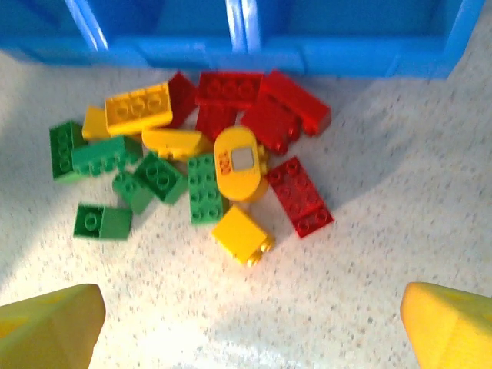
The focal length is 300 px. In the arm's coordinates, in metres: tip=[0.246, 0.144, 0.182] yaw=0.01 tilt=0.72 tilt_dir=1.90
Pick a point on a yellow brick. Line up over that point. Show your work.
Yellow brick: pixel (243, 234)
Where the gripper would land: (305, 270)
Error right in the image ≈ -0.046 m
Error up in the image ≈ 0.029 m
Image right, in the arm's axes = (cos(yaw), sin(yaw)) = (cos(0.01), sin(0.01)) = (1.000, 0.010)
Image up, in the arm's axes = (-sin(yaw), cos(yaw)) = (-0.010, 1.000)
Move = error right × image right + error up × image up = -0.046 × (1.000, 0.010) + 0.029 × (-0.010, 1.000) = (-0.046, 0.029) m
New position = tip + move = (0.246, 0.144) + (-0.046, 0.029) = (0.200, 0.173) m
Distance to move = √((-0.046)² + 0.029²) = 0.054 m
Lined up before moving (within 0.02 m)? 0.054 ≥ 0.02, so no
